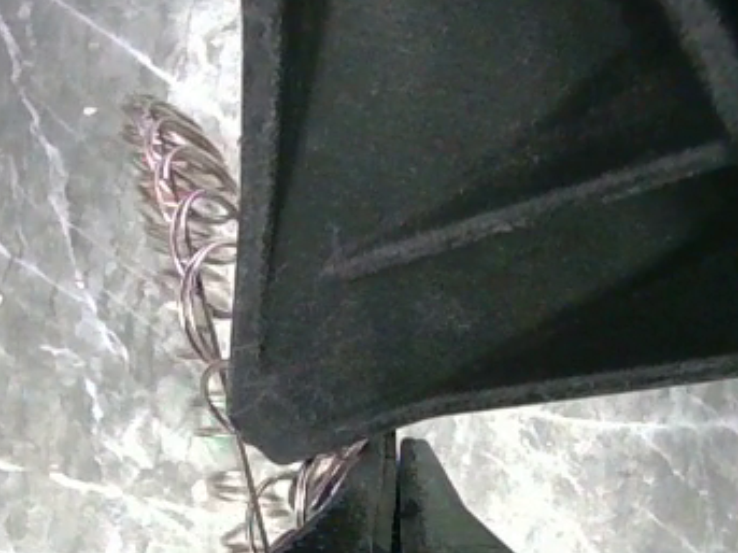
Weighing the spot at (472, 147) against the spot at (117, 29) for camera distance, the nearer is the spot at (472, 147).
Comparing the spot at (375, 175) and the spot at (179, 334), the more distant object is the spot at (179, 334).
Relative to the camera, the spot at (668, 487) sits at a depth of 39.0 cm.
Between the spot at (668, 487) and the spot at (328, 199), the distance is 35.1 cm.
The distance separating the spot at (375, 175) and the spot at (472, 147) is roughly 1.1 cm.
